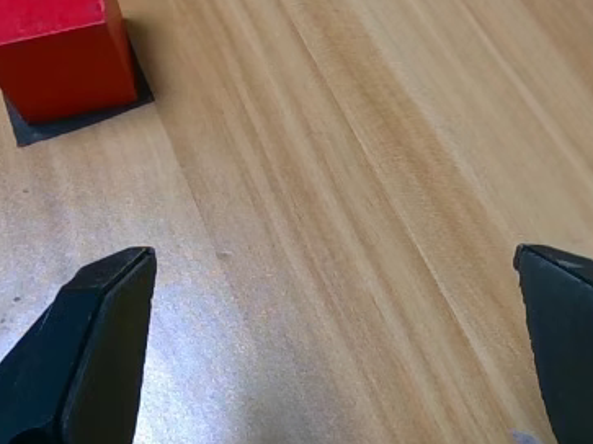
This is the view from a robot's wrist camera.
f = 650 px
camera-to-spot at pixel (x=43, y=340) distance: 8.8 cm
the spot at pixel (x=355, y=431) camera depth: 17.7 cm
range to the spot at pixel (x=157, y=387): 18.2 cm
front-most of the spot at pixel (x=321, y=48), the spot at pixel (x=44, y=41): the spot at pixel (x=44, y=41)
